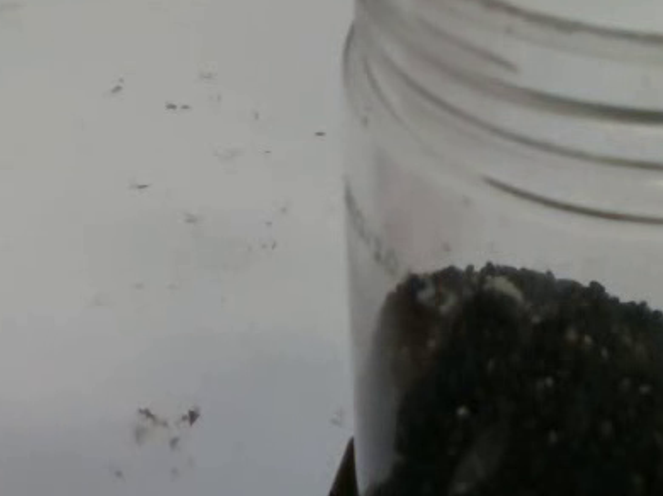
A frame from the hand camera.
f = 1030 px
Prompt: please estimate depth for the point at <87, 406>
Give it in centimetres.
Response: 27.7 cm

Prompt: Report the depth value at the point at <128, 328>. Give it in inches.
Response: 11.8 in

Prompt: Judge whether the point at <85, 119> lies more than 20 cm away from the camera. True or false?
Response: true

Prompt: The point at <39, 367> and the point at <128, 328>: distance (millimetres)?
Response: 27 mm

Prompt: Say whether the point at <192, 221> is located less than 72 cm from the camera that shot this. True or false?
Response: true

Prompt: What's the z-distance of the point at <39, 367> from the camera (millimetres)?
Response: 287 mm

